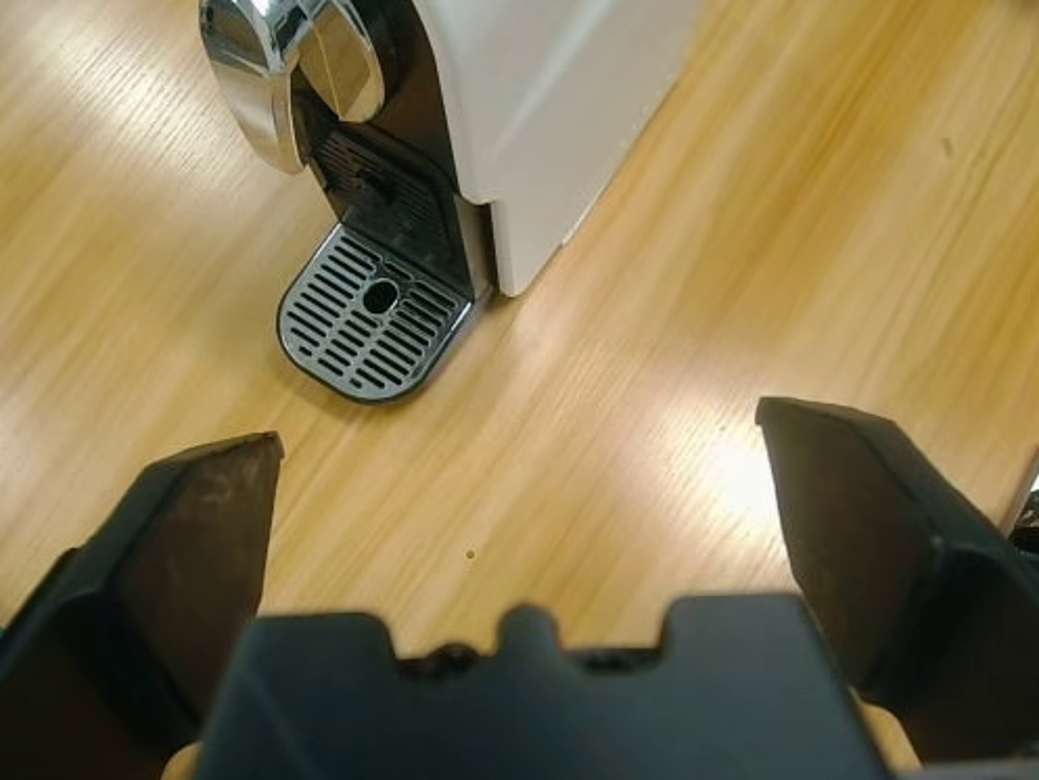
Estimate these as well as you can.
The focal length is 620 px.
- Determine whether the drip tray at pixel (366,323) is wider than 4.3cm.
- yes
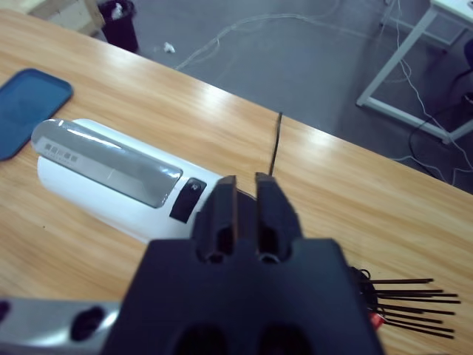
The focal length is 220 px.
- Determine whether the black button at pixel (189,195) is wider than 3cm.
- no
